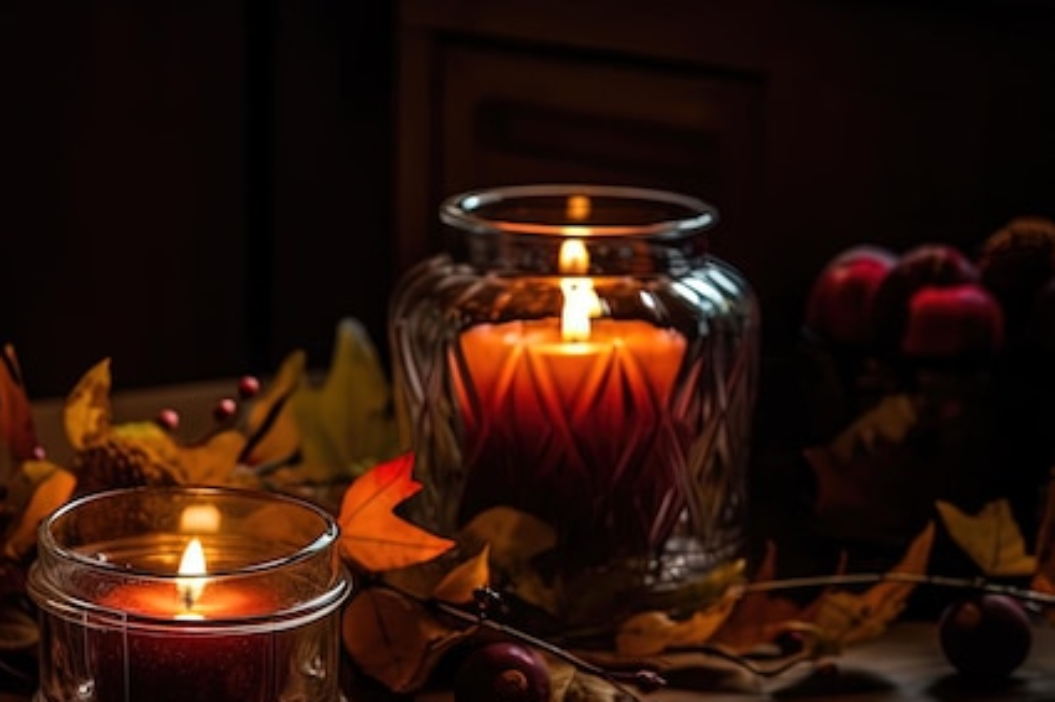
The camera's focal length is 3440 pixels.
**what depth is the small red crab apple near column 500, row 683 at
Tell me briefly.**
The small red crab apple near column 500, row 683 sits about 108.4 centimetres away.

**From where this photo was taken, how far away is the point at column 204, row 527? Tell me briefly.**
Around 110.7 centimetres.

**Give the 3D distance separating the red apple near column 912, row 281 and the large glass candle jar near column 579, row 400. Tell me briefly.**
It's about 16.1 centimetres.

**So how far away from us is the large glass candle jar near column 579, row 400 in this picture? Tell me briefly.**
The large glass candle jar near column 579, row 400 sits about 115.8 centimetres away.

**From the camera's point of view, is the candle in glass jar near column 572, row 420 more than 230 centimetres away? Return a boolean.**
false

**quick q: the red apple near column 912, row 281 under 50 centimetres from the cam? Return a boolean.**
false

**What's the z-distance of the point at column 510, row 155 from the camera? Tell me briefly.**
161.8 centimetres, roughly.

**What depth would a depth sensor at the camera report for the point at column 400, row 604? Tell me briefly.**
The camera is 112.2 centimetres from the point at column 400, row 604.

